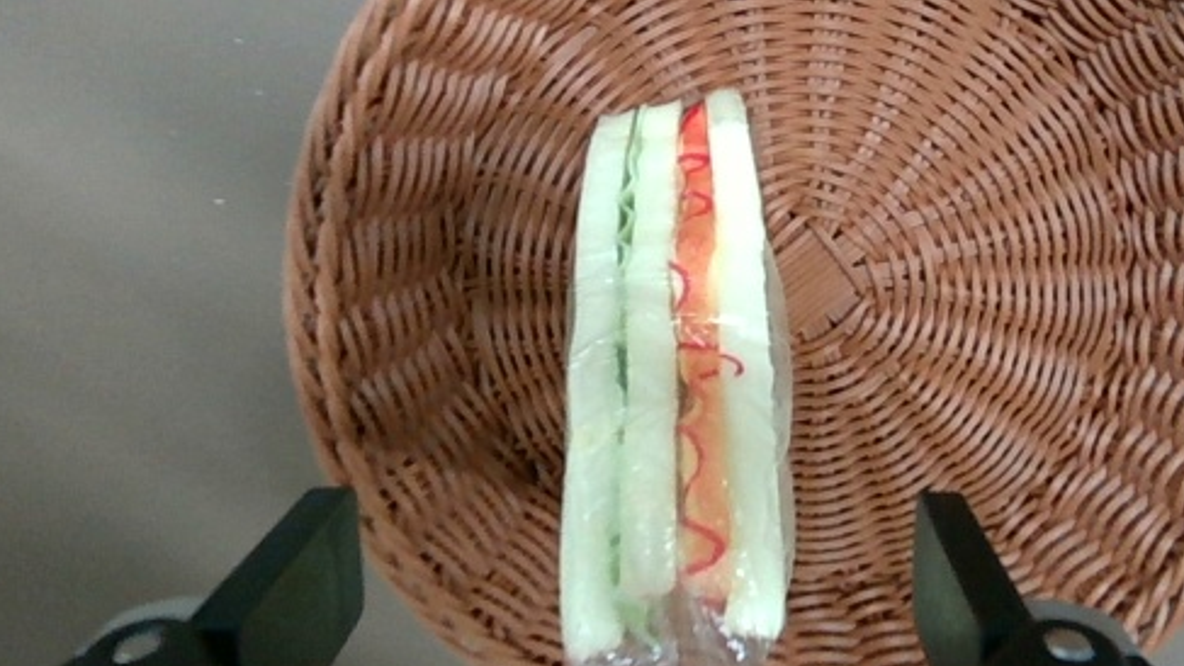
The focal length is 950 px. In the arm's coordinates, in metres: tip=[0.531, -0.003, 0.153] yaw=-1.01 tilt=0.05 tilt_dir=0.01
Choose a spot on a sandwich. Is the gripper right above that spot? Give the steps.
Sandwich: pixel (672, 387)
Where the gripper would land: (654, 398)
Offset right in the picture ≈ 0.004 m
Offset up in the picture ≈ 0.001 m
Picture right, in the arm's axes = (cos(yaw), sin(yaw)) = (cos(-1.01), sin(-1.01)) = (0.532, -0.847)
Picture up, in the arm's axes = (-sin(yaw), cos(yaw)) = (0.847, 0.532)
Move = offset right × picture right + offset up × picture up = 0.004 × (0.532, -0.847) + 0.001 × (0.847, 0.532) = (0.003, -0.003) m
Goal = tip + move = (0.531, -0.003) + (0.003, -0.003) = (0.534, -0.006) m
Distance to move = √(0.003² + (-0.003)²) = 0.004 m
Lined up (within 0.02 m)? 0.004 < 0.02, so yes
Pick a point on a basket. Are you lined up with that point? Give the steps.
Basket: pixel (1097, 193)
Where the gripper would land: (654, 398)
Offset right in the picture ≈ 0.140 m
Offset up in the picture ≈ 0.036 m
Picture right, in the arm's axes = (cos(yaw), sin(yaw)) = (cos(-1.01), sin(-1.01)) = (0.532, -0.847)
Picture up, in the arm's axes = (-sin(yaw), cos(yaw)) = (0.847, 0.532)
Move = offset right × picture right + offset up × picture up = 0.140 × (0.532, -0.847) + 0.036 × (0.847, 0.532) = (0.105, -0.099) m
Goal = tip + move = (0.531, -0.003) + (0.105, -0.099) = (0.636, -0.102) m
Distance to move = √(0.105² + (-0.099)²) = 0.144 m
Lined up (within 0.02 m)? 0.144 ≥ 0.02, so no
